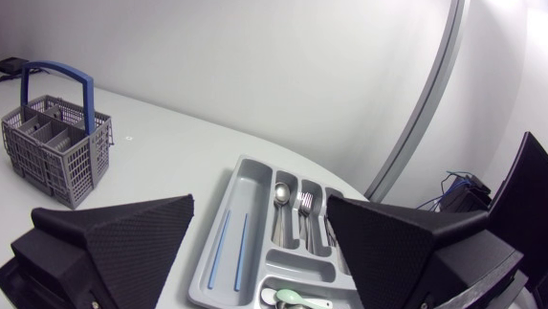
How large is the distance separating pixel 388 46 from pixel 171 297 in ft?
3.115

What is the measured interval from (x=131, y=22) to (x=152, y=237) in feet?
2.733

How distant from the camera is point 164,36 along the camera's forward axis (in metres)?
0.597

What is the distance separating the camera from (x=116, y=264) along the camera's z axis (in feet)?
0.148

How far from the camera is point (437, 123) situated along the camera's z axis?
83.2cm

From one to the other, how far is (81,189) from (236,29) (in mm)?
632

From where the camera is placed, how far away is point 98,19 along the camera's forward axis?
0.504 m

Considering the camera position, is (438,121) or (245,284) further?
(438,121)

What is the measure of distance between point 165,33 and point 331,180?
75.9 cm

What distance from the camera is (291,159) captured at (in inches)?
28.97

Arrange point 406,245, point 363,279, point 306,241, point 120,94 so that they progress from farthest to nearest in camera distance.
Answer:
point 120,94
point 306,241
point 363,279
point 406,245

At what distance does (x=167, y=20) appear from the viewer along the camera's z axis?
57.0 cm

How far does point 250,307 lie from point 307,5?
31.38 inches

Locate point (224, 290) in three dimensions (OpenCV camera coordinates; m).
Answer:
(-0.069, 0.199, 0.266)

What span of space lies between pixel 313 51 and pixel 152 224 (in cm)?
74.0

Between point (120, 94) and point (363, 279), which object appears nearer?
point (363, 279)

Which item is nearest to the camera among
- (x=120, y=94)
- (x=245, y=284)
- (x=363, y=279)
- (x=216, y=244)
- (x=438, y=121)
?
(x=363, y=279)

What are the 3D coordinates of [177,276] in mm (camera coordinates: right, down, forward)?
(-135, 178, 254)

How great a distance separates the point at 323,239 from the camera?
0.410m

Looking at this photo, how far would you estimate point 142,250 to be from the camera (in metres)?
0.060

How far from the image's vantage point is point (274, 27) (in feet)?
2.065

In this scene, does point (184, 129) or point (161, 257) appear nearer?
point (161, 257)

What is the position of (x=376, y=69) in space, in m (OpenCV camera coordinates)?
(0.394, -0.318, 0.719)
